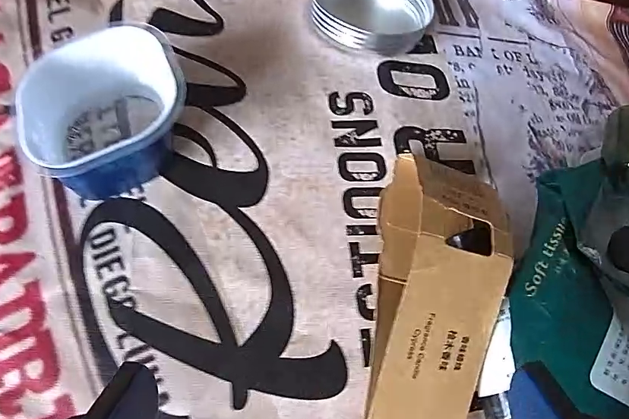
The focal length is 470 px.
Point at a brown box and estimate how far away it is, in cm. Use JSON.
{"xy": [435, 314], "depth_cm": 15.5}
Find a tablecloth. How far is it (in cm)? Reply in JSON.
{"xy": [257, 177], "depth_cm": 20.0}
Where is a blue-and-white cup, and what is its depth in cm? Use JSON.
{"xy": [101, 109], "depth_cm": 20.0}
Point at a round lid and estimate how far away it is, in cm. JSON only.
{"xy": [371, 4], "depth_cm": 24.0}
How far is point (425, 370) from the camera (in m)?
0.154
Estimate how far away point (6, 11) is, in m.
0.172
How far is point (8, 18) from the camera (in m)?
0.174
